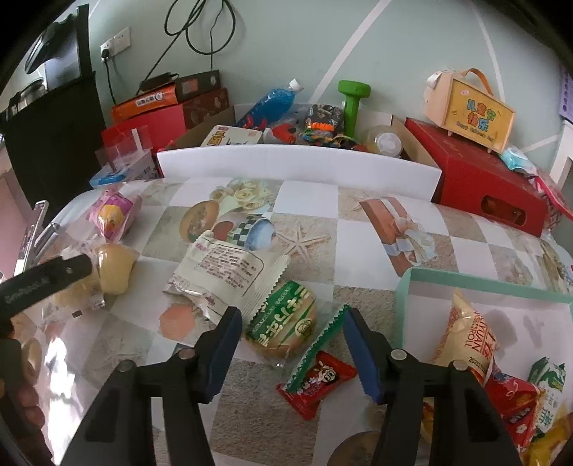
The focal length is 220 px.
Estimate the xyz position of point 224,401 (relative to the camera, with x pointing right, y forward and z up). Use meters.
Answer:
(-0.038, 0.100, -0.099)

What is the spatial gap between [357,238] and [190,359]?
0.161 metres

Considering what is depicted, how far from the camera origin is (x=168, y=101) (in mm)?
350

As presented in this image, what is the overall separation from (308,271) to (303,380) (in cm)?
8.4

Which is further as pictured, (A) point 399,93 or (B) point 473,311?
(A) point 399,93

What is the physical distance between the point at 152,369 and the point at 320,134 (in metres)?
0.451

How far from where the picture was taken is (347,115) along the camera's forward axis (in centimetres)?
44.1

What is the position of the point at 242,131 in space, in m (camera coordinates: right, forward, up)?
(-0.082, 0.384, 0.194)

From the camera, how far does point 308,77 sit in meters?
0.438

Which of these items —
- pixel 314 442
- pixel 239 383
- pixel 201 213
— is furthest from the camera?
pixel 201 213

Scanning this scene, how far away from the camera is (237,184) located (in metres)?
0.244

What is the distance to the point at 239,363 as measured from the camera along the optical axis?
0.119 m

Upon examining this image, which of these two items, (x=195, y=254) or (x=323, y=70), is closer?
(x=195, y=254)

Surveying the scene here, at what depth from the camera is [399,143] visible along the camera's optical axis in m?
0.293

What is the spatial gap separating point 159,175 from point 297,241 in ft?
1.419

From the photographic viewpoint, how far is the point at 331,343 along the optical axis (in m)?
0.128

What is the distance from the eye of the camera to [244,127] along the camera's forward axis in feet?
1.386

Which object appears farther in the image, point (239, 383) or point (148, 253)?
point (148, 253)

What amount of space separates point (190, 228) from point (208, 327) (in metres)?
0.104

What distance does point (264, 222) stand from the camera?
7.99 inches

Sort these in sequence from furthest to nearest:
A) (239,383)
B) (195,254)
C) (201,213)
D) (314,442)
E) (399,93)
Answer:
(399,93), (201,213), (195,254), (239,383), (314,442)

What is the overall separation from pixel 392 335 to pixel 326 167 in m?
0.203

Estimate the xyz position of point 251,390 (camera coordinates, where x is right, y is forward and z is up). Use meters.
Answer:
(-0.021, 0.106, -0.093)
